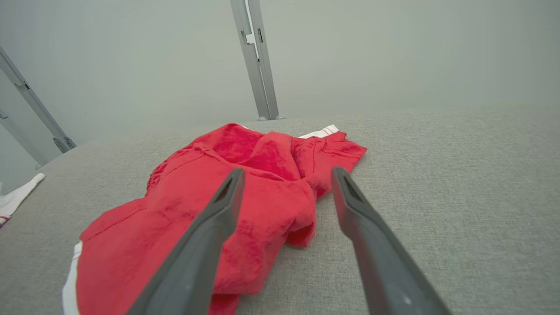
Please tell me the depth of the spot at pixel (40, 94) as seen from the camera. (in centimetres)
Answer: 86.9 centimetres
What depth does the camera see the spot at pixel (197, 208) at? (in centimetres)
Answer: 15.5 centimetres
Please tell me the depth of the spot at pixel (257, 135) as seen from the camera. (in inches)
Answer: 9.6 inches
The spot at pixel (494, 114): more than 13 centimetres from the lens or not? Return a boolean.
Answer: True
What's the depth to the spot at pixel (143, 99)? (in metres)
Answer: 0.795 metres
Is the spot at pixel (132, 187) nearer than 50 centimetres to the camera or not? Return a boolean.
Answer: True
